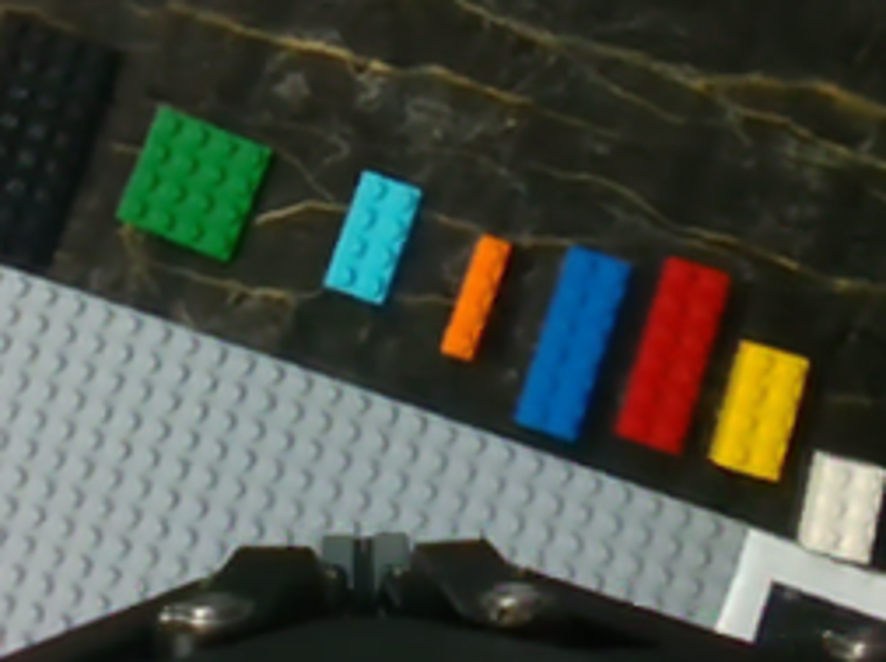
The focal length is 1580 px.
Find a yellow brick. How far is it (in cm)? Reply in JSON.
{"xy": [768, 373], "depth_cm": 40.3}
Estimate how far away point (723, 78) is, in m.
0.416
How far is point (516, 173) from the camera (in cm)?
41.6
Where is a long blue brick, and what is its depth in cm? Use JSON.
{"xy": [597, 278], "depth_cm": 40.6}
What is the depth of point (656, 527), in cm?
40.9
